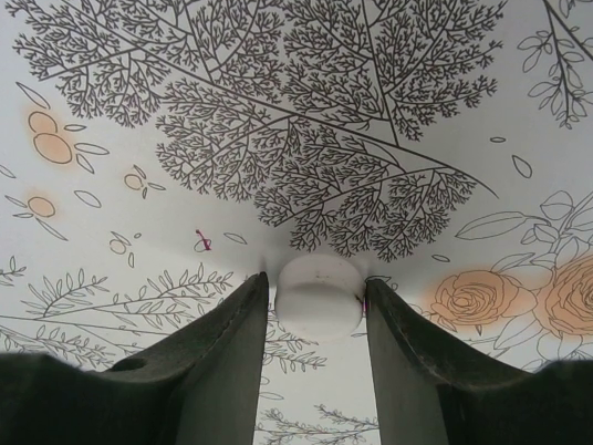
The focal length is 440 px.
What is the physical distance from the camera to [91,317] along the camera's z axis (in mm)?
175

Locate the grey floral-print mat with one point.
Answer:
(330,99)

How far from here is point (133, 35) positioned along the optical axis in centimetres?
11.1

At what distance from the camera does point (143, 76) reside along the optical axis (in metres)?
0.12

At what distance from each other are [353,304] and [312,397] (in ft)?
0.23

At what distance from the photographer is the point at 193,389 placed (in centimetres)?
6.3

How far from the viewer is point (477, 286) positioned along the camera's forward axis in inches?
5.60

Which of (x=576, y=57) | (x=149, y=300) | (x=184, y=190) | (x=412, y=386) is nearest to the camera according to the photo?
(x=412, y=386)

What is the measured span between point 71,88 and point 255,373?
9.2 cm

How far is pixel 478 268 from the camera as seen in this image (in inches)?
5.43

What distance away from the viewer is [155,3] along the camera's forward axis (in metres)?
0.11

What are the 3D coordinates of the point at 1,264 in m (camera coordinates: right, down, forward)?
(-0.108, 0.015, 0.164)

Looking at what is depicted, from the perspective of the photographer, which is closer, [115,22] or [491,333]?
[115,22]

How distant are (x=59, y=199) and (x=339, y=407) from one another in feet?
0.46

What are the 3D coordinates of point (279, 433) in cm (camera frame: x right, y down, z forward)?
(-0.8, 10.2, 20.8)

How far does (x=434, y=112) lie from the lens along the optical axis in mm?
112

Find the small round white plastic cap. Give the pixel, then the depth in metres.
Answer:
(319,295), 0.139 metres

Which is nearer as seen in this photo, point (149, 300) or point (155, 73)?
point (155, 73)
